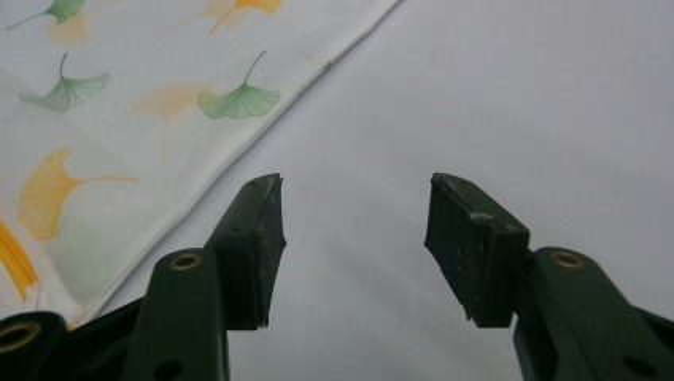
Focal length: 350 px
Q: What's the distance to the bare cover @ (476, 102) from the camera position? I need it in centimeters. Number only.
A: 19.4
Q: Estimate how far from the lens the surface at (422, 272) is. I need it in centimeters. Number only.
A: 15.3
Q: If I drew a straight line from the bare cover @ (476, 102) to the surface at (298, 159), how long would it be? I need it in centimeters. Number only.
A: 10.5
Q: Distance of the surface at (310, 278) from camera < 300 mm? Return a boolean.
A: true
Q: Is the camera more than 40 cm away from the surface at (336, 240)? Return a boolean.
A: false
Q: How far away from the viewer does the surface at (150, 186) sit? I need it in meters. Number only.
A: 0.190
